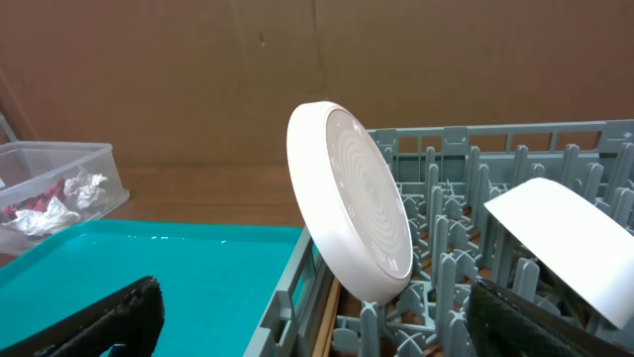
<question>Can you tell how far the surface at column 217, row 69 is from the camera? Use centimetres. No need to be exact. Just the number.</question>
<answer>62</answer>
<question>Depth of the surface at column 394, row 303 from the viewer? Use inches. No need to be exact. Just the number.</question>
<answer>12</answer>
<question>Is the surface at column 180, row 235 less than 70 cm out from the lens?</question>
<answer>yes</answer>
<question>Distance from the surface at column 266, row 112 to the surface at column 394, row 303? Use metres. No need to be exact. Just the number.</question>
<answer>0.45</answer>
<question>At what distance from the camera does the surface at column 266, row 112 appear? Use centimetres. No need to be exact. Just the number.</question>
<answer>63</answer>
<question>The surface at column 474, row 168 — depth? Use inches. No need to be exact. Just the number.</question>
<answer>17</answer>
